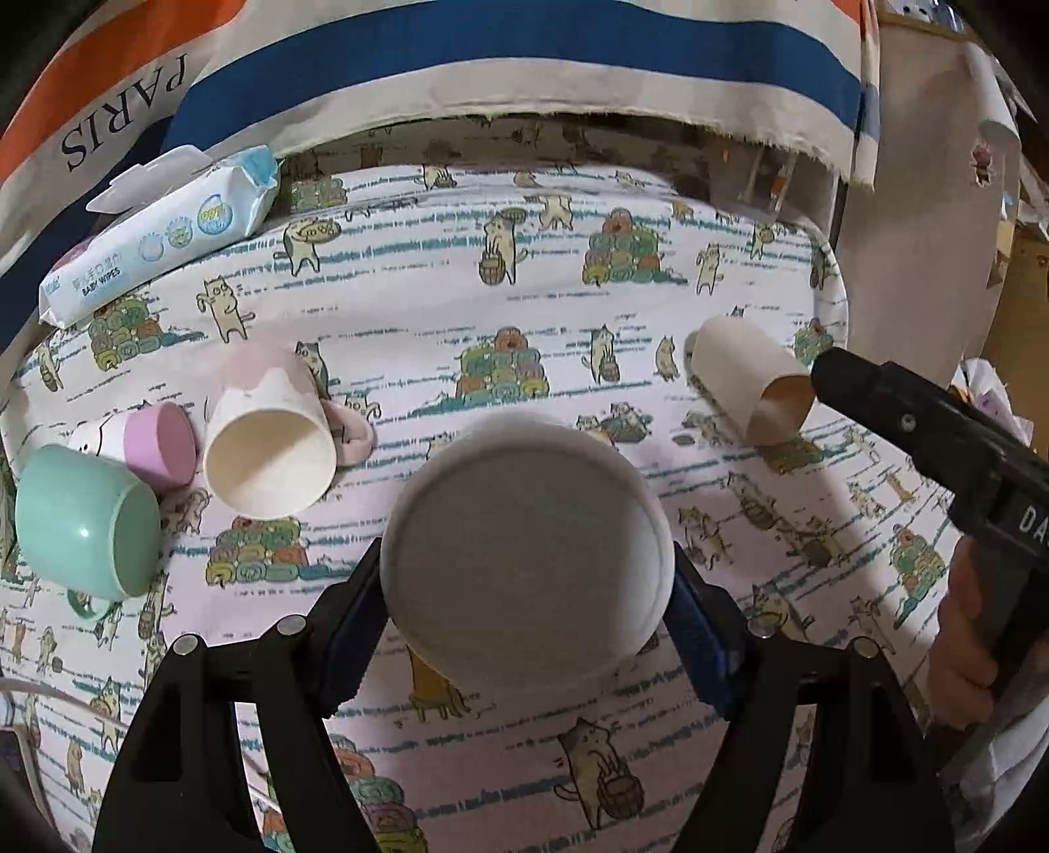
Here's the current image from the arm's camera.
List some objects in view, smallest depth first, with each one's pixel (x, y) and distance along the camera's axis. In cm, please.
1. pink and white cup: [273, 448], 22.9 cm
2. beige paper cup: [768, 394], 29.0 cm

